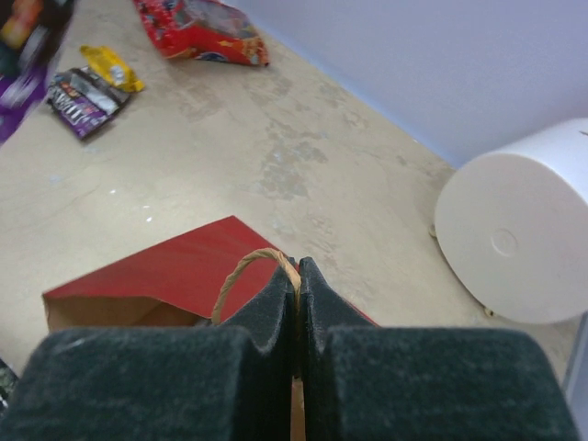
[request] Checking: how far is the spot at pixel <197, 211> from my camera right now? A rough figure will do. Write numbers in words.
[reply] Fifty-four centimetres
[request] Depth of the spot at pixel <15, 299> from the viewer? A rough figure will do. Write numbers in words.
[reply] Forty-three centimetres
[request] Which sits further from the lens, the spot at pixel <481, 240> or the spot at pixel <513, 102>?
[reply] The spot at pixel <513, 102>
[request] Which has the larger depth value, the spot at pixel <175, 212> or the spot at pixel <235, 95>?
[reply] The spot at pixel <235, 95>
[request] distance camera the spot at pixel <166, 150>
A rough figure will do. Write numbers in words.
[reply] Fifty-seven centimetres
